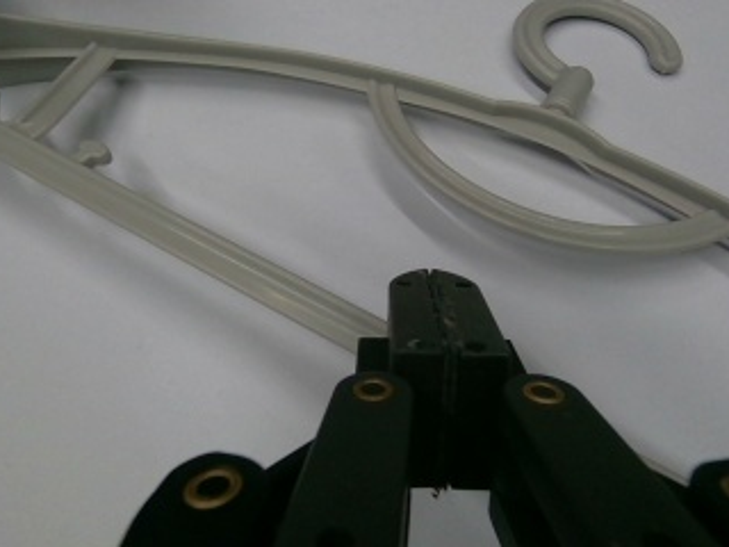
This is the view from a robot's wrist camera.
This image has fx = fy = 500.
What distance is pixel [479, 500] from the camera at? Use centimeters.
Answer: 10.6 cm
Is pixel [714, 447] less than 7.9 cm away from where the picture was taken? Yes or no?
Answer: No
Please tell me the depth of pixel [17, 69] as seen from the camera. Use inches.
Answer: 7.4 in
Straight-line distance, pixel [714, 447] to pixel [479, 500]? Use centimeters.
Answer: 6.7 cm
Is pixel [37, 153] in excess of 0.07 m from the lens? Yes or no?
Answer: Yes
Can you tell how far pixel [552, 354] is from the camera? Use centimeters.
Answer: 13.7 cm
